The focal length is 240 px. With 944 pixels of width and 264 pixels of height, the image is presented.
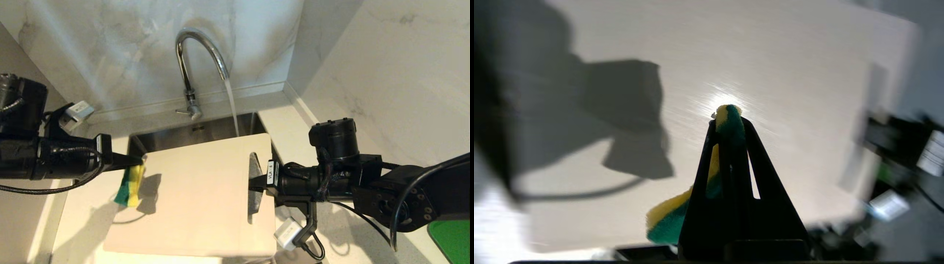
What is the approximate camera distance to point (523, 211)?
259 mm

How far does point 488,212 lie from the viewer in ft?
0.79

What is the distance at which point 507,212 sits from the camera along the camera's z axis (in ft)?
0.82

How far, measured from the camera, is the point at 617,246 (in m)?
0.32

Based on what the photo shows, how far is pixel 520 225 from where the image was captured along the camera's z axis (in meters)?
0.26

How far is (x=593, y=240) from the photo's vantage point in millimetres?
307
